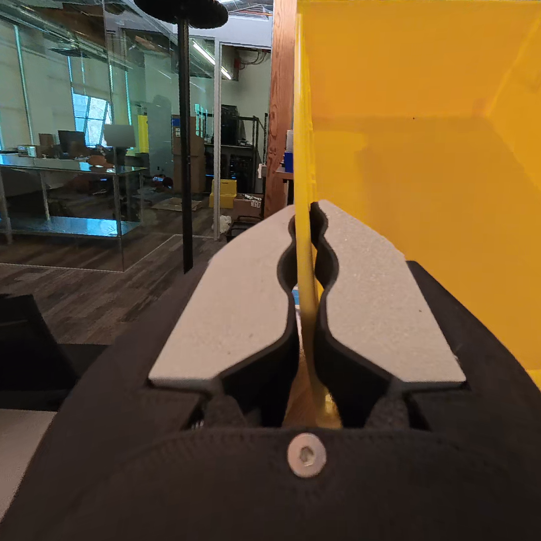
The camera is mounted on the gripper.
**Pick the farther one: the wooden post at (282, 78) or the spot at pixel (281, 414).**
The wooden post at (282, 78).

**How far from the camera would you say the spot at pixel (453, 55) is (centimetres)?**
24.7 centimetres.

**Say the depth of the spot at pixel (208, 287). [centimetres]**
8.8 centimetres.

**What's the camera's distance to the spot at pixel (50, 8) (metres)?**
4.269 metres.

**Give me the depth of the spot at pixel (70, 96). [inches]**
198.7 inches.

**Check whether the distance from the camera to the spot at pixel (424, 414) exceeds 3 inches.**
No.

